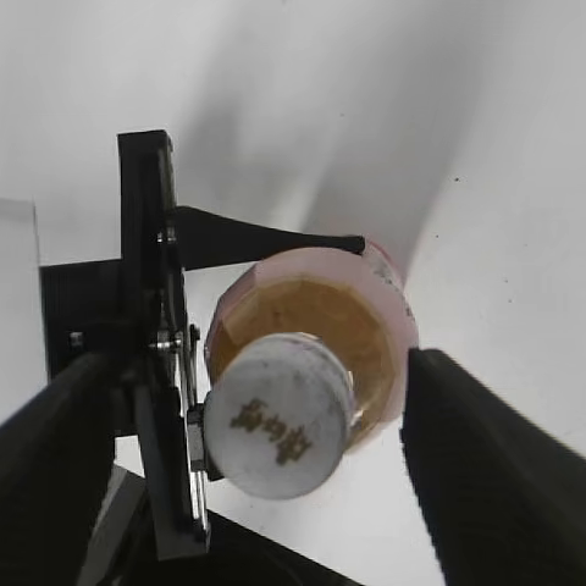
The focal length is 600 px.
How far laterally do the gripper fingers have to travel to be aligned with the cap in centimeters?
Right by 0.4 centimeters

